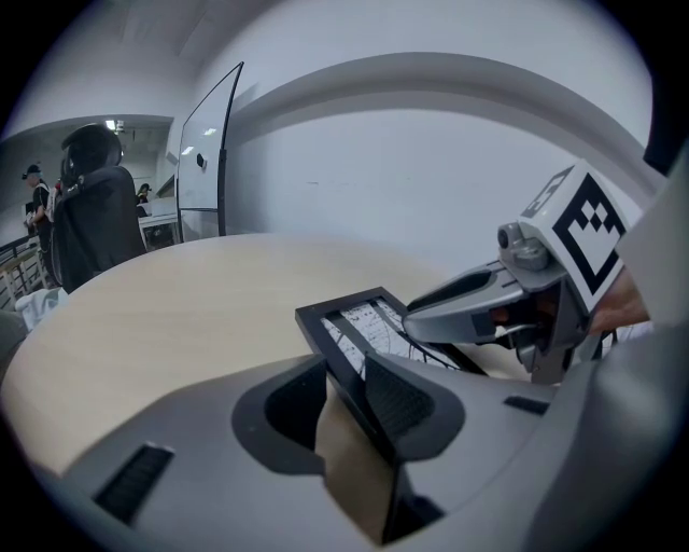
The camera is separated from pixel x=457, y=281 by 5.6 inches.
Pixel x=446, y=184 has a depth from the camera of 19.2 inches.
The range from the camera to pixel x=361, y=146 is 23.1 inches.
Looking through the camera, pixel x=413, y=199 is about 22.1 inches away.
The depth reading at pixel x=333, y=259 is 16.9 inches.
